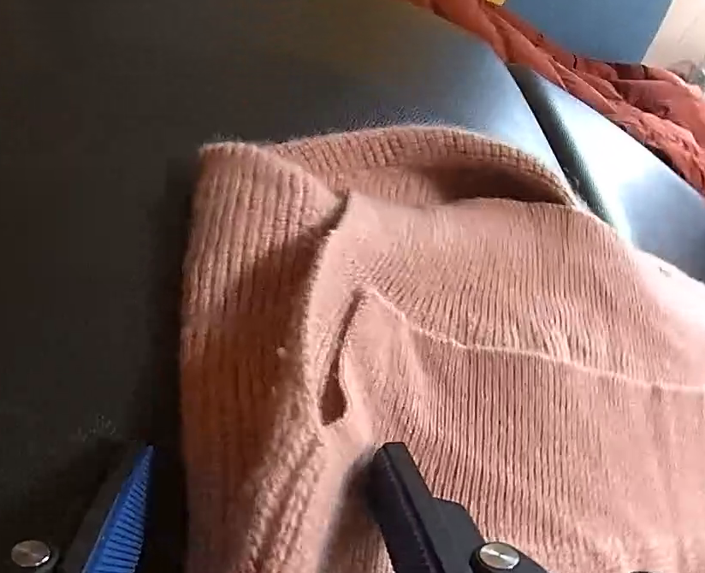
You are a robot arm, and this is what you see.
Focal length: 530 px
Out of the point at x=658, y=467 and the point at x=282, y=508, the one further from the camera is the point at x=658, y=467.
Along the camera's viewing axis, the point at x=263, y=9 is 278 millimetres out.
The difference in camera distance, the point at x=512, y=400 minus the point at x=186, y=403, is 23 millimetres.
Depth-wise, the point at x=631, y=262 exceeds the point at x=124, y=351 by 69 millimetres.
The 3D distance between the point at x=658, y=467 and the point at x=631, y=262 comes to 85 millimetres.
